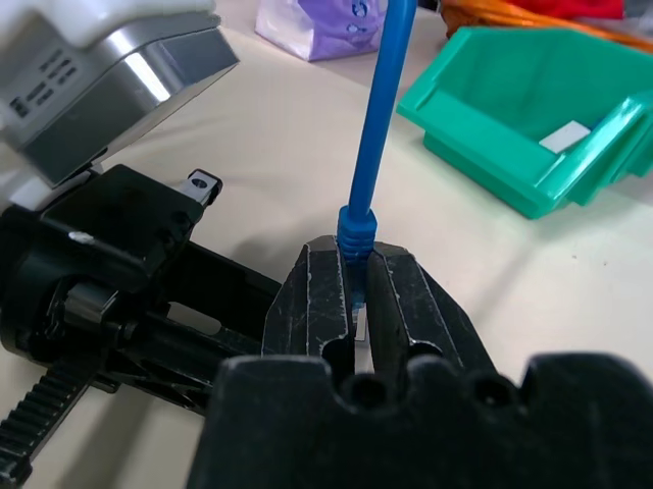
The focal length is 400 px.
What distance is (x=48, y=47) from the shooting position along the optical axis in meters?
0.069

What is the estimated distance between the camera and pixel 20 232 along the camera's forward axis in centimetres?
8.9

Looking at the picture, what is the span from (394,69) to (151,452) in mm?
121

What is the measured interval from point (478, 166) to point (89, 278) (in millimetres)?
221

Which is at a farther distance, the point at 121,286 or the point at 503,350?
the point at 503,350

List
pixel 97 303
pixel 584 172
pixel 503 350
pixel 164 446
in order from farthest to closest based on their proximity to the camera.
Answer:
pixel 584 172, pixel 503 350, pixel 164 446, pixel 97 303

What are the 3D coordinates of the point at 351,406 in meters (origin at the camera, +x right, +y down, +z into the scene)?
(0.004, 0.022, 0.055)

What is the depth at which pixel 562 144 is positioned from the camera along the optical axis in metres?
0.231

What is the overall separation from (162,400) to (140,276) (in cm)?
5.5

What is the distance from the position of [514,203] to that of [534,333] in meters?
0.097

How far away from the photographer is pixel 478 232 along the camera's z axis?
0.213 meters

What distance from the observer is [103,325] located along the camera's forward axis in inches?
3.70

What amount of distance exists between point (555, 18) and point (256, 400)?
37.0cm

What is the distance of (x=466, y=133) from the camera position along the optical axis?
0.775 ft

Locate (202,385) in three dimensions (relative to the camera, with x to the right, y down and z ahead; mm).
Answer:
(-30, 36, 103)

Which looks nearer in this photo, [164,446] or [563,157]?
[164,446]

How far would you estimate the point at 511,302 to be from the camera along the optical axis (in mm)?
178

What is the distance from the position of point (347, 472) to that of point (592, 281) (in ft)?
0.659

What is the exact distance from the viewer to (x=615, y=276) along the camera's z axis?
20.2 cm

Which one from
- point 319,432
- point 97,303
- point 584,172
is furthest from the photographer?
point 584,172

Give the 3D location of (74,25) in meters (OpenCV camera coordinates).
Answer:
(-0.041, -0.036, 0.066)

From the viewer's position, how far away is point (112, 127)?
0.075 metres

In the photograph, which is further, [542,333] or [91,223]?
[542,333]
